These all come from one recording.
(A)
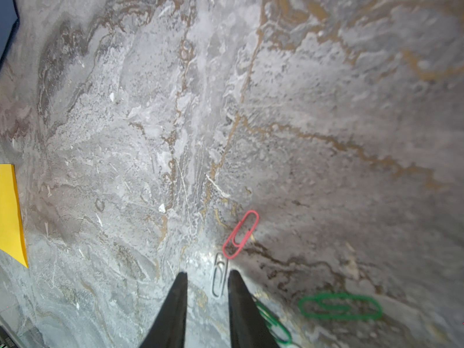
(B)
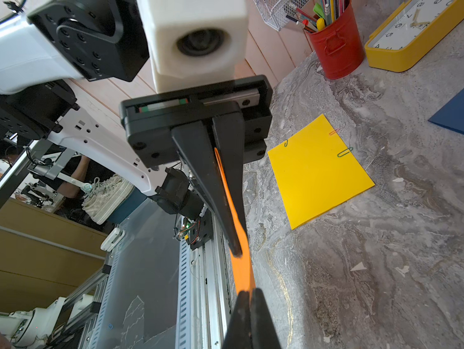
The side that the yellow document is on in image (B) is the right.
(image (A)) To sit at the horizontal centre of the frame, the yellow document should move right.
